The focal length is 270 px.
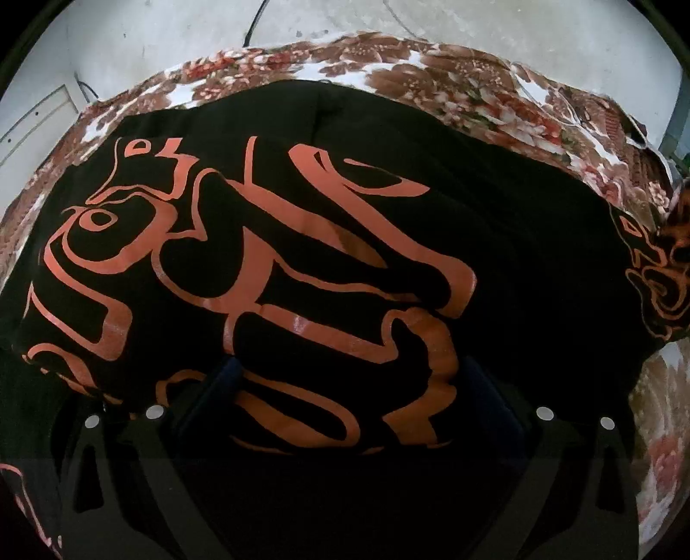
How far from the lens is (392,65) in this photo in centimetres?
37.1

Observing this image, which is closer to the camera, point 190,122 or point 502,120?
point 190,122

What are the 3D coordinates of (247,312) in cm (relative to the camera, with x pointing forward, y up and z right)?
(10.6, -1.4, -4.1)

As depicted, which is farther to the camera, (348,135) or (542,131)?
(542,131)

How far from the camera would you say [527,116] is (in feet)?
1.06

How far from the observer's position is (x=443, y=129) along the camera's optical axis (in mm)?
206

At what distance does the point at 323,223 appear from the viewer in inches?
4.86

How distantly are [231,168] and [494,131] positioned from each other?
35.8 centimetres

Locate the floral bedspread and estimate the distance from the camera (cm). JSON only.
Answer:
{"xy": [474, 82], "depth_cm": 35.1}

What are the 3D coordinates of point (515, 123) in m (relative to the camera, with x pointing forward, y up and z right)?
(0.318, 0.266, 0.285)

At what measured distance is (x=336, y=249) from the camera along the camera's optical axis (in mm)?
121

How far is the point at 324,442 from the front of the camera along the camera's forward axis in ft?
0.28

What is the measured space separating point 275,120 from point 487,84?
1.495 ft

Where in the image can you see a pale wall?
(172, 39)

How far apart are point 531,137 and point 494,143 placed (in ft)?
0.39

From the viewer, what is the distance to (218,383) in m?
0.09

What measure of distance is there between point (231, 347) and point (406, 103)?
14.96 inches

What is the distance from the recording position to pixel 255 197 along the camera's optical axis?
0.417ft

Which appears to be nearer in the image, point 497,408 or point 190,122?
point 497,408
